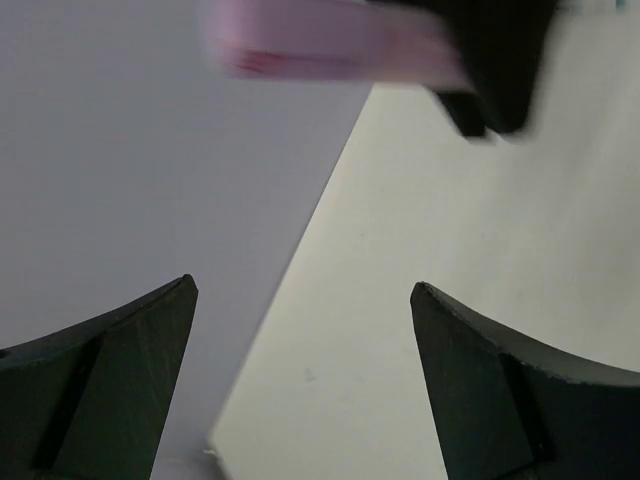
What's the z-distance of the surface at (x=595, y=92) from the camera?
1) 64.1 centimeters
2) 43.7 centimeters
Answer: 2
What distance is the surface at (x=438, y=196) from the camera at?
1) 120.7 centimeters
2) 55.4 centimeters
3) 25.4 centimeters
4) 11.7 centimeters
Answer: 2
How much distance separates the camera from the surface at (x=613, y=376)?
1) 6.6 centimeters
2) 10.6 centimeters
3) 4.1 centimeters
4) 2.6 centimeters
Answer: 1
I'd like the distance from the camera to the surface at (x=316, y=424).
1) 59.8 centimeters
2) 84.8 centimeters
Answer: 1
